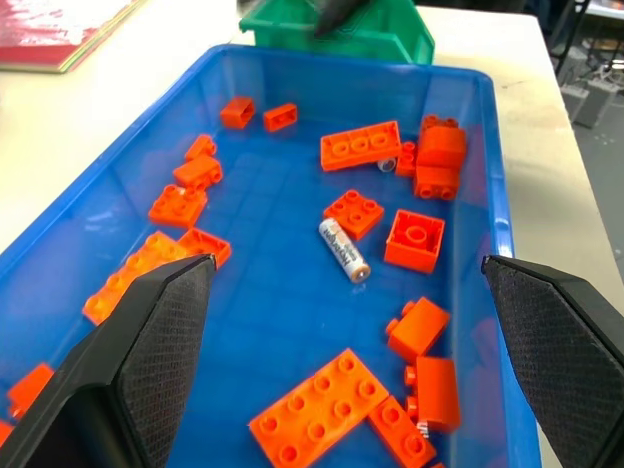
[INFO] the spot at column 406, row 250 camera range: 23.5 cm
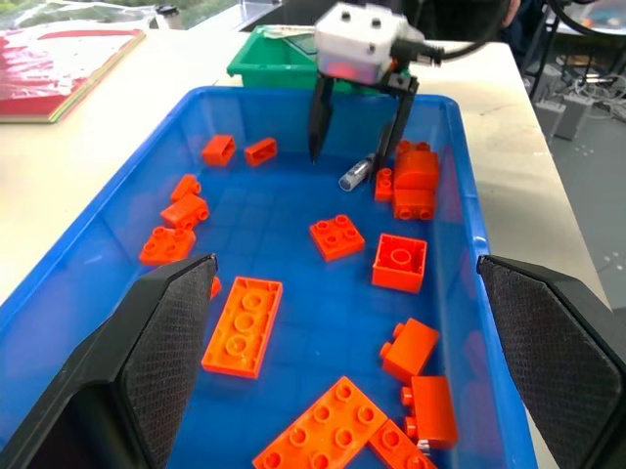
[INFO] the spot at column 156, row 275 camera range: 8.0 cm
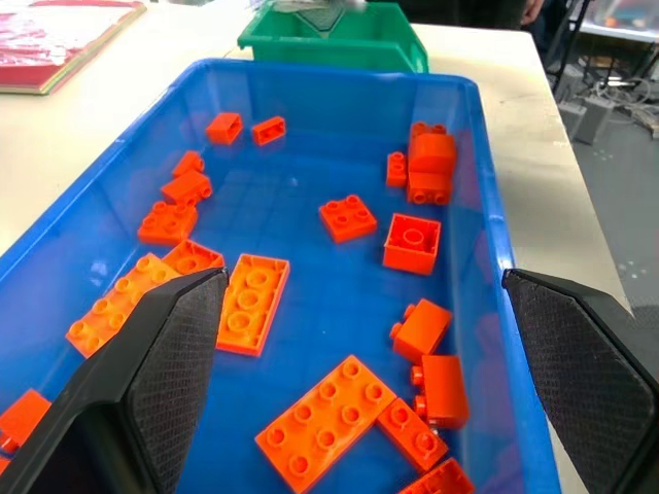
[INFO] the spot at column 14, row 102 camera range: 44.2 cm
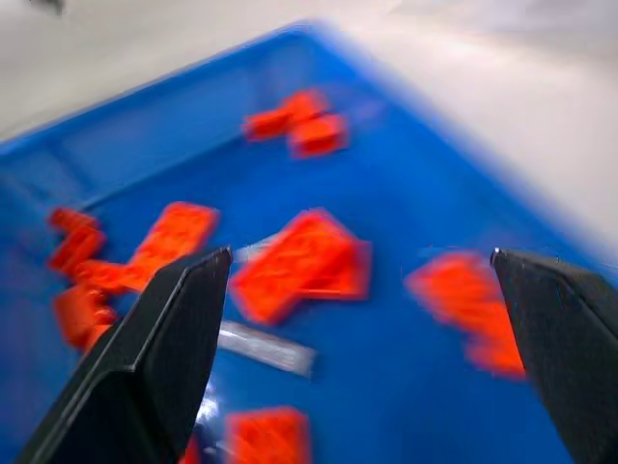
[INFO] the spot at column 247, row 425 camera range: 16.7 cm
